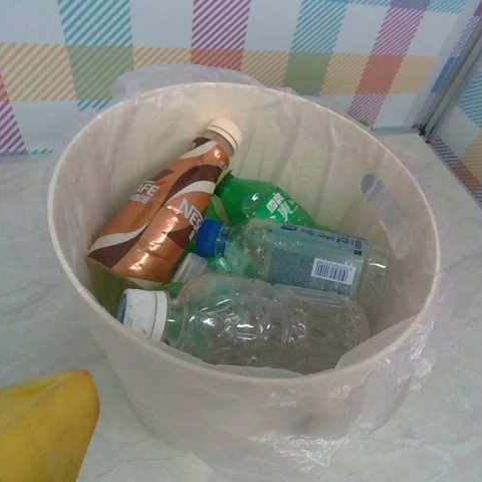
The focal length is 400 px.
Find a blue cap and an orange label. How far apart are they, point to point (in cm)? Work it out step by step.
Blue cap: pixel (210, 243), depth ~ 33.3 cm
Orange label: pixel (141, 245), depth ~ 28.5 cm
Offset in the image plane ~ 4.1 cm
Depth offset = 33.3 - 28.5 = 4.8 cm
Distance = sqrt(offset in the image plane**2 + depth offset**2) = sqrt(4.1**2 + 4.8**2) = 6.3 cm
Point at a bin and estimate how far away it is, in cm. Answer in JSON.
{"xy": [261, 424], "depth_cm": 19.9}
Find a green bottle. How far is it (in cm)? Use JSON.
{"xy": [248, 198], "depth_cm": 37.9}
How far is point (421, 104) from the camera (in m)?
0.941
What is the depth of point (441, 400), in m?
0.533
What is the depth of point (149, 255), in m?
0.286
